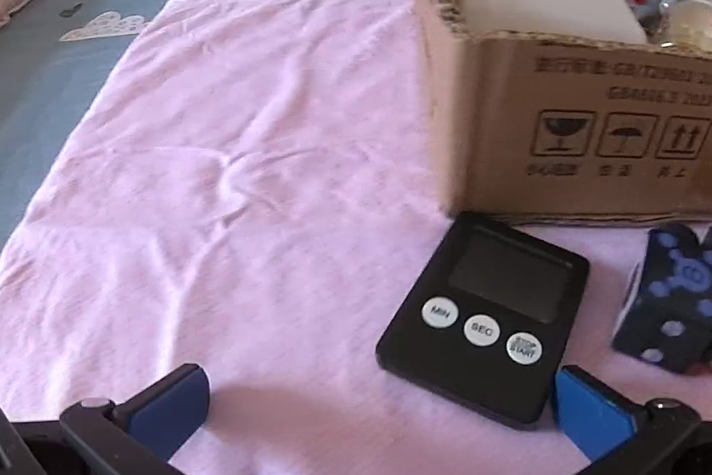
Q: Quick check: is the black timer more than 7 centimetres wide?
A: no
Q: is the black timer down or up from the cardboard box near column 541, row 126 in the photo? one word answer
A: down
